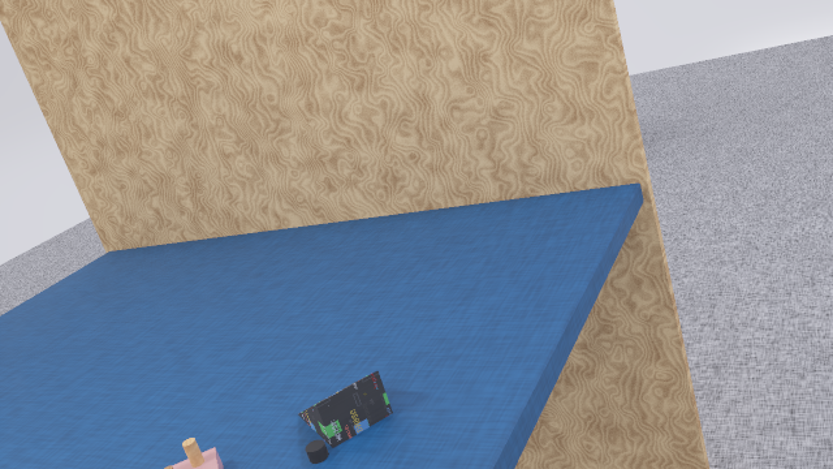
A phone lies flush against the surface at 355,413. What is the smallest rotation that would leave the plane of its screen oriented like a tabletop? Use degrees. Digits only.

90

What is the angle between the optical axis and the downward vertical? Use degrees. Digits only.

71

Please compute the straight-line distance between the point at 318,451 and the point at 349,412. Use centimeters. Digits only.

4.4

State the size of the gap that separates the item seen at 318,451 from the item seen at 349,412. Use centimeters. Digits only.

0.6

